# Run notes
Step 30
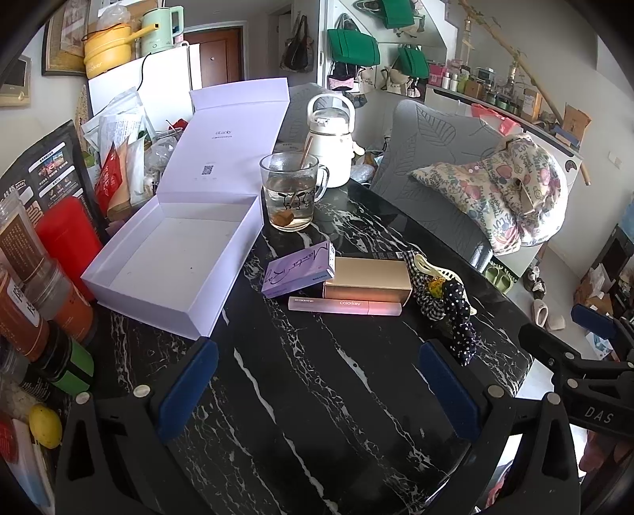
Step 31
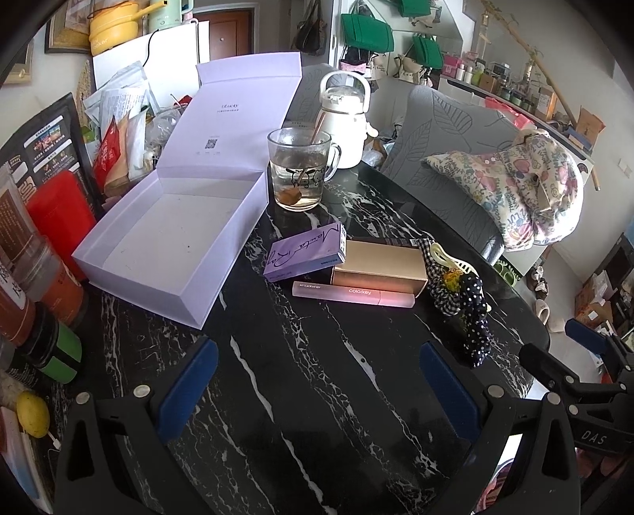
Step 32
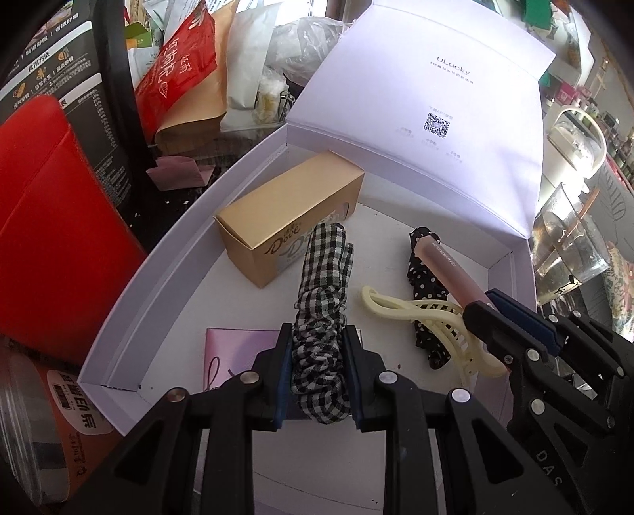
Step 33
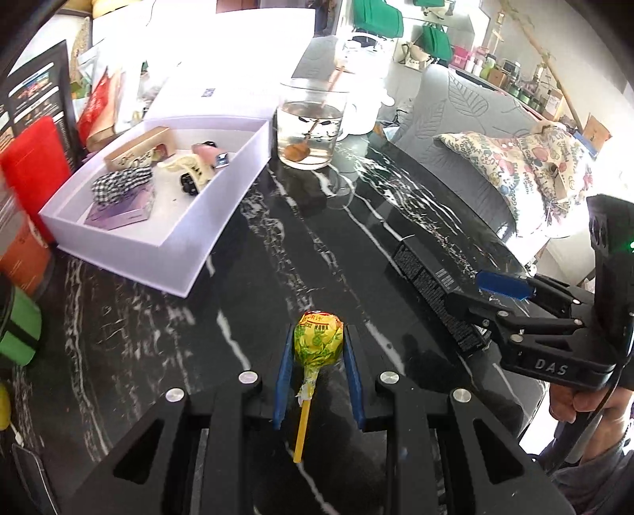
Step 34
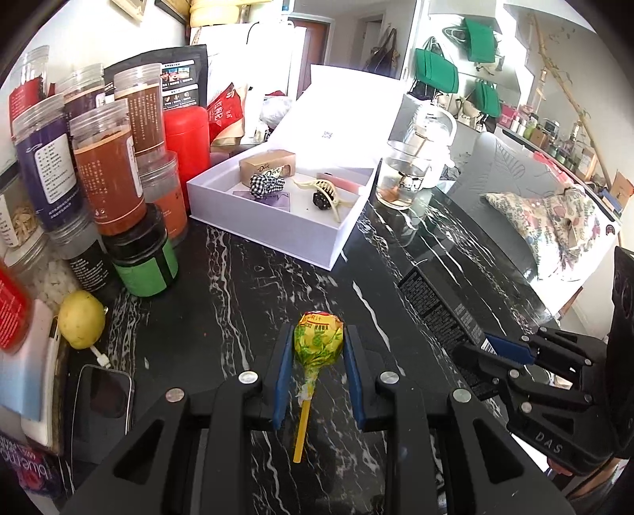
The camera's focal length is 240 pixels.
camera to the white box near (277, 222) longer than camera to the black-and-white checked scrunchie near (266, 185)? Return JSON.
{"result": false}

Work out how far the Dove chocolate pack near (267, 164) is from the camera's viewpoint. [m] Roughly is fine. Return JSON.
{"result_m": 0.38}

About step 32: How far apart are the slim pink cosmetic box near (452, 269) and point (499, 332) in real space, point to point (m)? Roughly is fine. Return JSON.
{"result_m": 0.05}

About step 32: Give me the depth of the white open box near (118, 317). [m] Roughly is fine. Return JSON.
{"result_m": 0.09}

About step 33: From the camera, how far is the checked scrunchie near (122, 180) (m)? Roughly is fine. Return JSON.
{"result_m": 0.19}

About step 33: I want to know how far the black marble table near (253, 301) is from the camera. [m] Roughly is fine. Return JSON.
{"result_m": 0.18}

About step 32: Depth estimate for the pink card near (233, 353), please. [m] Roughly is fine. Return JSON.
{"result_m": 0.12}

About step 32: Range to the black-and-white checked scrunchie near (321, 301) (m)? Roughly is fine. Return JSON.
{"result_m": 0.11}

